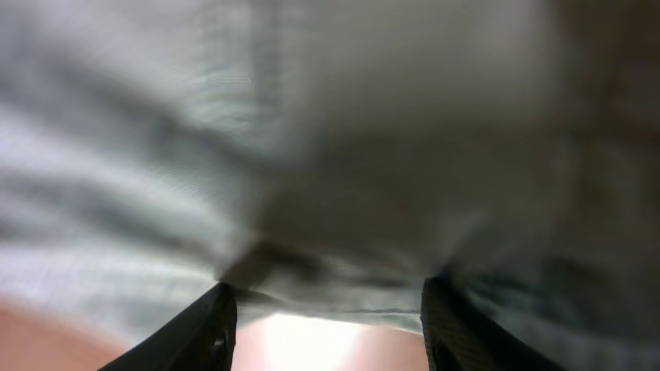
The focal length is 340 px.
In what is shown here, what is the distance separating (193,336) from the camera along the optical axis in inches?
2.65

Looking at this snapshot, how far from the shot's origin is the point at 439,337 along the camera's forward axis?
8.0 centimetres

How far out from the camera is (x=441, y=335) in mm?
78

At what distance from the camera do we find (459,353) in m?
0.069

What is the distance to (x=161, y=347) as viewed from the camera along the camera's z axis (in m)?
0.061

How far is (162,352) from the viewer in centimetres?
5.9
